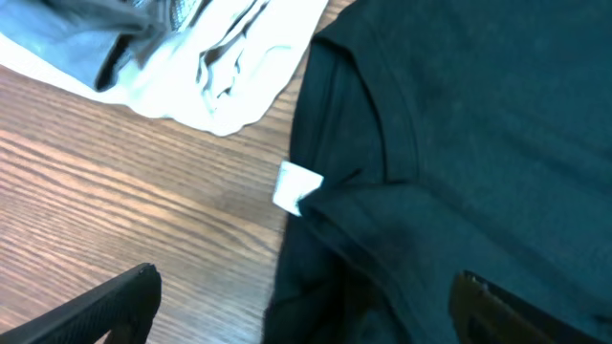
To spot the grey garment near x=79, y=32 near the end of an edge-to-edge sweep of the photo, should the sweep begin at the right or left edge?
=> Right.
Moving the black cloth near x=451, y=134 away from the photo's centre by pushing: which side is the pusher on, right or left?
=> Left.
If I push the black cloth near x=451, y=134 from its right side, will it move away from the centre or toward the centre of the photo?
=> Toward the centre.
